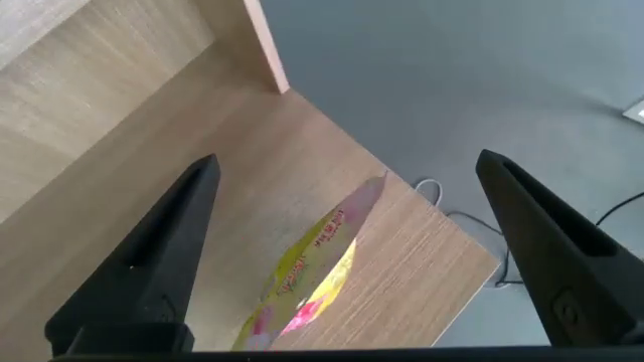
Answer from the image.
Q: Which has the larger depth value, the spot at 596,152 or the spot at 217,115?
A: The spot at 596,152
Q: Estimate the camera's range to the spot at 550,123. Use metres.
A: Around 1.16 meters
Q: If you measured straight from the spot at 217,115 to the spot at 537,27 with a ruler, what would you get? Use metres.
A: Around 1.37 meters
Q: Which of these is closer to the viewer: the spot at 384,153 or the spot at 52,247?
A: The spot at 52,247
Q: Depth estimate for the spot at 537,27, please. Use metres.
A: Around 1.25 meters
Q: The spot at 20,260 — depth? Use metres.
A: Around 0.40 meters
